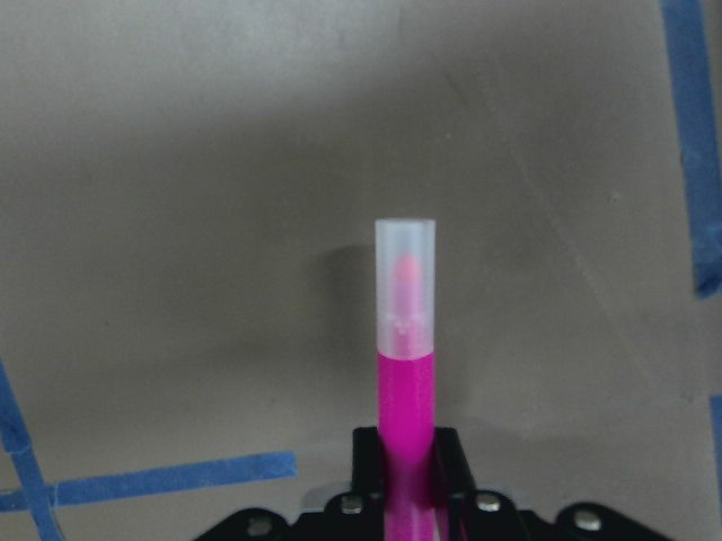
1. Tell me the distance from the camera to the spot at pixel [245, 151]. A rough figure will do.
16 cm
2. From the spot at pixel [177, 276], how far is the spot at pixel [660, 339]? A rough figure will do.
15 cm
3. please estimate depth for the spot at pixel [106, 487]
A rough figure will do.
19 cm
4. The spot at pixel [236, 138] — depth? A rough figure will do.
16 cm
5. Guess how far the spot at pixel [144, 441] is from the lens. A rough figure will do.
19 cm
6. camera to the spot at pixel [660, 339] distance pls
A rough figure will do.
16 cm
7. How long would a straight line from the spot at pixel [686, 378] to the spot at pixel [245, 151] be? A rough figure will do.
15 cm
